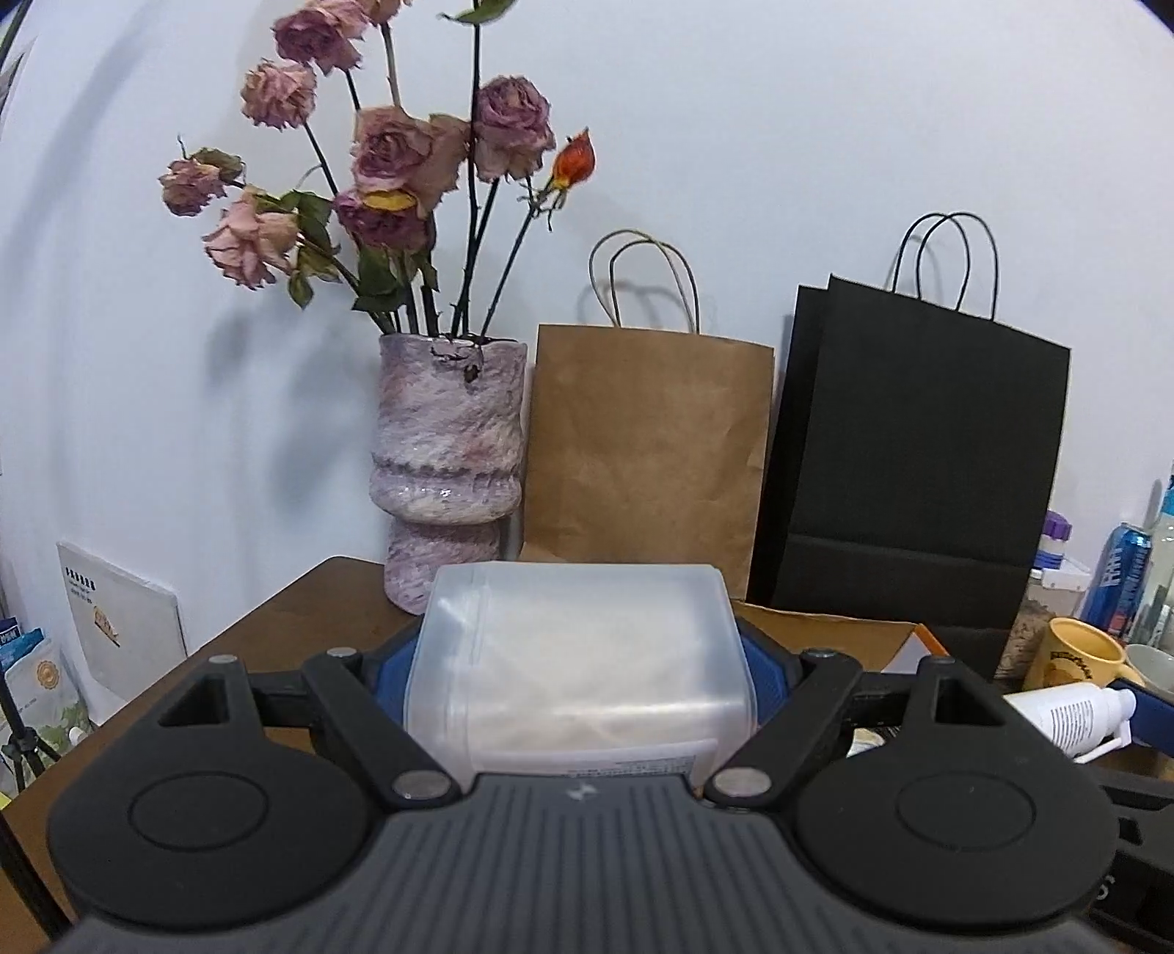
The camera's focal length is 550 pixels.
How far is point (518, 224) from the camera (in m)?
0.481
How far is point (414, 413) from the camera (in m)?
0.404
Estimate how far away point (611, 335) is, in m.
0.451
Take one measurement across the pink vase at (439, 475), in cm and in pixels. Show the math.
Physical size ≈ 12.5 cm
Edge pixels: (373, 471), (519, 481)
Apparent size = sqrt((519 - 373)^2 + (481 - 471)^2) = 146 px
